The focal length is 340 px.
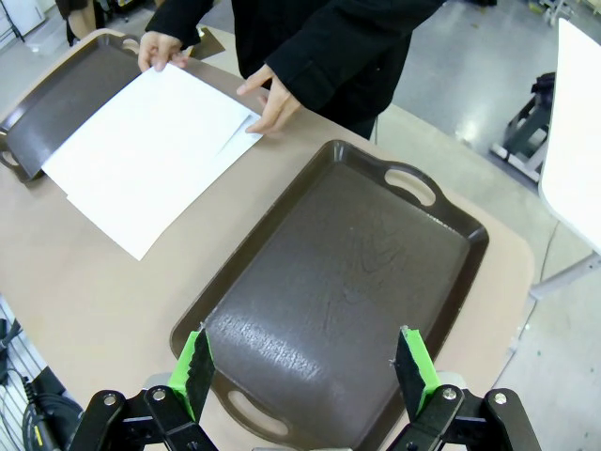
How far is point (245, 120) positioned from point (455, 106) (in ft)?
5.661

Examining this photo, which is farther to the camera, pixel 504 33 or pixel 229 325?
pixel 504 33

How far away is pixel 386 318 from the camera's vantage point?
0.420 meters

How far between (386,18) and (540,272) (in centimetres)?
153.9

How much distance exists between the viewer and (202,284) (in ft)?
1.436

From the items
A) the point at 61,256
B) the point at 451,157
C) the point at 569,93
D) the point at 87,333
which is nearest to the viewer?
the point at 87,333

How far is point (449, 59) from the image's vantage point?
201.0cm

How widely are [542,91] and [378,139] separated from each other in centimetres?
95.3

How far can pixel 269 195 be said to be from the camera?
495 millimetres

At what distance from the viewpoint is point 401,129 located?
1.695 metres

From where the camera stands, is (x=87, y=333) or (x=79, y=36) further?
(x=79, y=36)

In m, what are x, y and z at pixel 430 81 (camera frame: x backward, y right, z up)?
(-1.888, 0.811, 0.981)

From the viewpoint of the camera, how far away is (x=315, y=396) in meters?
0.378

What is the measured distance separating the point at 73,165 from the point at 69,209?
0.318 ft

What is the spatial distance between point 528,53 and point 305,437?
10.848 feet

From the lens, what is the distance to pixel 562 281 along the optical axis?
0.741 m

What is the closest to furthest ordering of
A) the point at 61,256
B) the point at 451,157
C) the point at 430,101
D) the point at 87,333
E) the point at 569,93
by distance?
the point at 87,333
the point at 61,256
the point at 569,93
the point at 451,157
the point at 430,101

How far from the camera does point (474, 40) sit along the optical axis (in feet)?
7.116

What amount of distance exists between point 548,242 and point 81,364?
1943 millimetres

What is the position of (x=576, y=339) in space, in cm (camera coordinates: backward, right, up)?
(-122.1, 135.0, -50.9)

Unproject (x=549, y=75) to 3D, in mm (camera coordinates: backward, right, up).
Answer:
(-1268, 1276, 829)

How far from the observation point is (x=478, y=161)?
1643mm

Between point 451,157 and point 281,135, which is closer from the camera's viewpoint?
point 281,135
